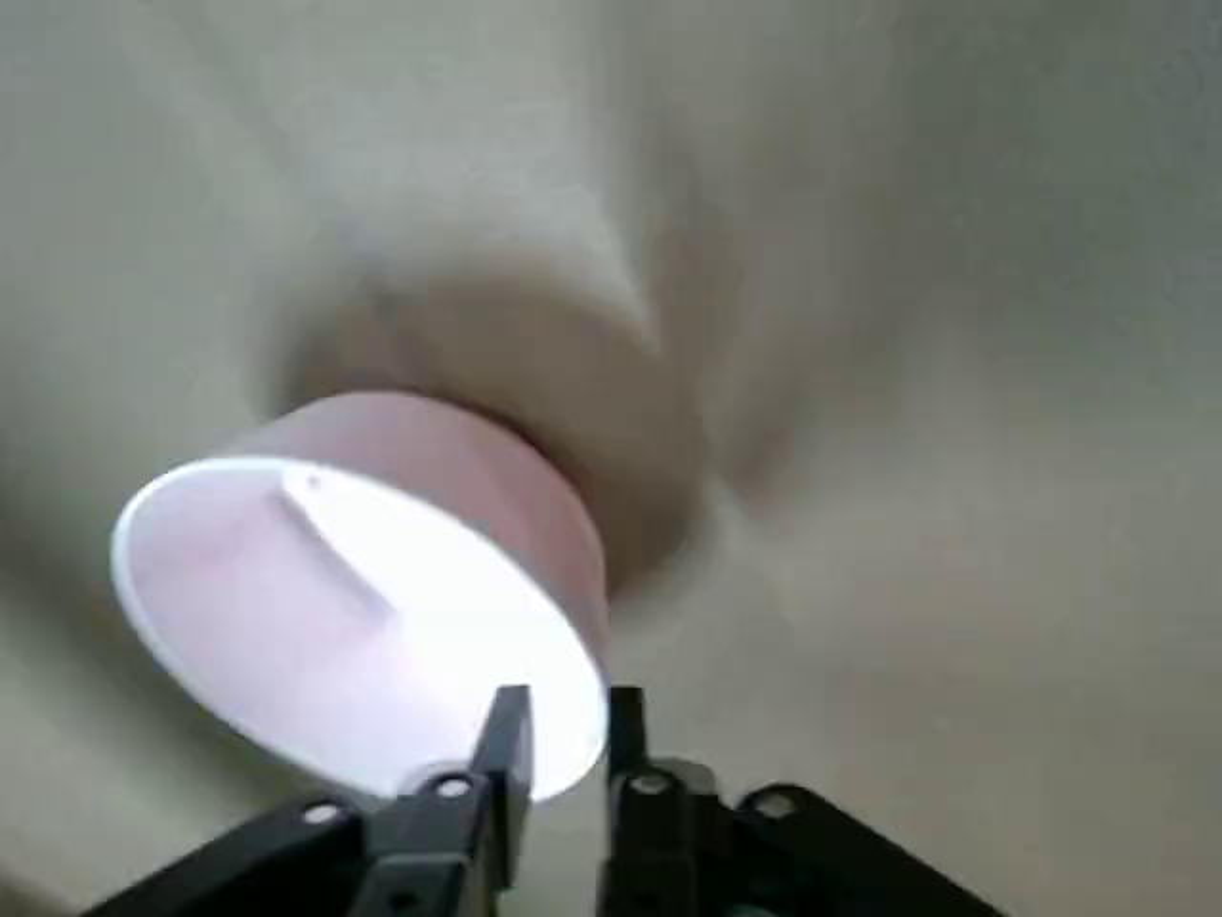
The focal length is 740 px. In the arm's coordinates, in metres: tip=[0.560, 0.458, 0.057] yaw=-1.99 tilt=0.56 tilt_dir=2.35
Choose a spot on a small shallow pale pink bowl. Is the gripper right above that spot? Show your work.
Small shallow pale pink bowl: at (340, 581)
Where the gripper would land: (625, 551)
Gap right in the image ≈ -0.086 m
Gap up in the image ≈ -0.022 m
Image right, in the arm's axes = (cos(yaw), sin(yaw)) = (cos(-1.99), sin(-1.99)) = (-0.407, -0.913)
Image up, in the arm's axes = (-sin(yaw), cos(yaw)) = (0.913, -0.407)
Move = gap right × image right + gap up × image up = -0.086 × (-0.407, -0.913) + (-0.022) × (0.913, -0.407) = (0.015, 0.087) m
New position = tip + move = (0.560, 0.458) + (0.015, 0.087) = (0.575, 0.545) m
Length of the move = √(0.015² + 0.087²) = 0.088 m
Lined up (within 0.02 m)? 0.088 ≥ 0.02, so no
